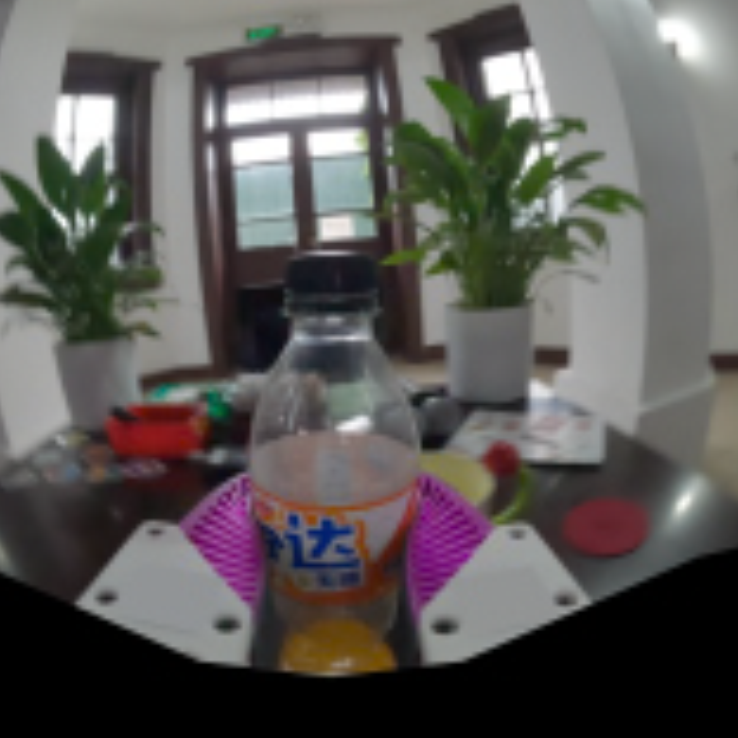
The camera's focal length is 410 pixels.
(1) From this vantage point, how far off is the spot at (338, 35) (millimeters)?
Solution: Its depth is about 2816 millimeters.
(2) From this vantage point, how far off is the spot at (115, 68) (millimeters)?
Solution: Its depth is about 2410 millimeters.
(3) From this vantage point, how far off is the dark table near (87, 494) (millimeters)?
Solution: Its depth is about 415 millimeters.
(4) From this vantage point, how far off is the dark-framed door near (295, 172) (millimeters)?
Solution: Its depth is about 3567 millimeters.
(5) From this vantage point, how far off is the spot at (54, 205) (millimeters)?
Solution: Its depth is about 521 millimeters.
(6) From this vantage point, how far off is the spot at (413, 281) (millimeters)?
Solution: Its depth is about 3583 millimeters.
